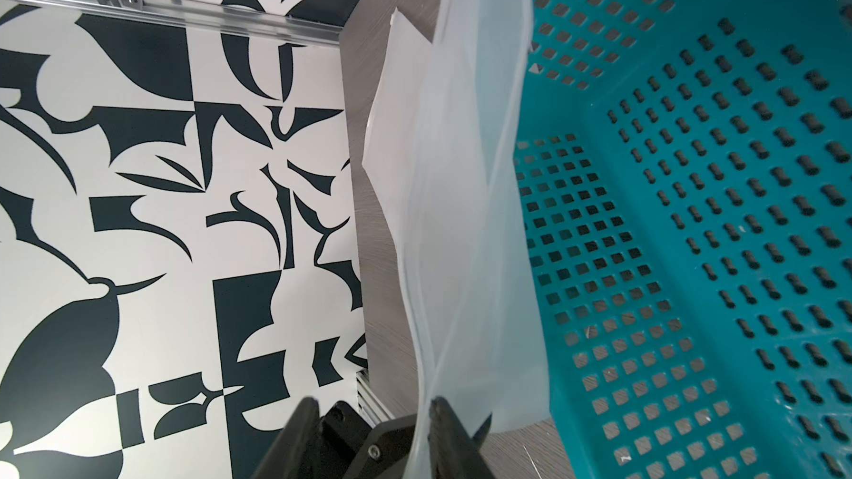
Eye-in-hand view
Query: What distance is the teal perforated basket near (684, 165) from the robot's fingertips?
a) 222 mm b) 127 mm
Result: a
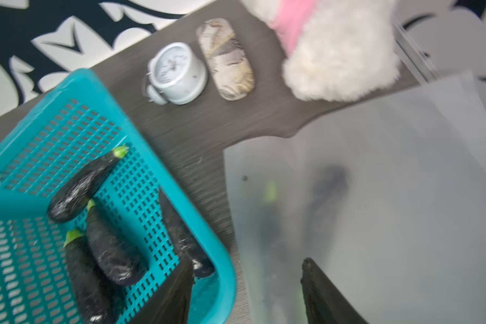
Query: What distance is the green cap near (75, 233) from the robot's fingertips?
a) 179 mm b) 361 mm
Result: b
